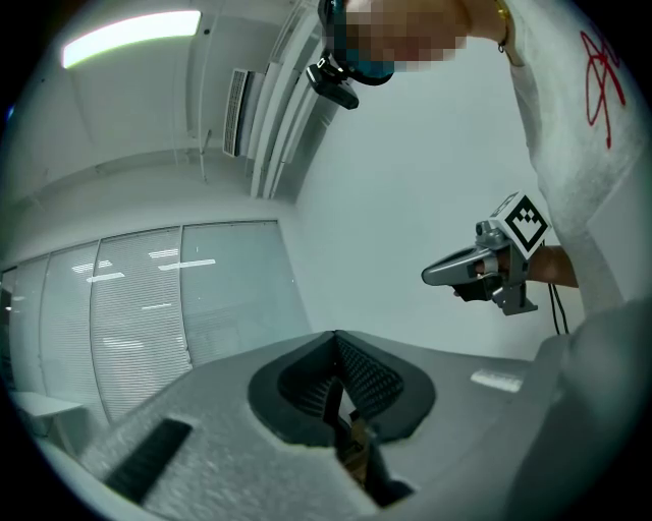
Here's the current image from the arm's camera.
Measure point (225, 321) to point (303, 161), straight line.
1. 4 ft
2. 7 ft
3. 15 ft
2. 7 ft
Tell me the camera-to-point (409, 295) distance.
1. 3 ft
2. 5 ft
1. 3 ft
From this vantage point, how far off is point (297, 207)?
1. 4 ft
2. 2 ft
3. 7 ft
3. 7 ft
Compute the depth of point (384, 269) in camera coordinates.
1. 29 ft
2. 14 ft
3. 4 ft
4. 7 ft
3. 4 ft
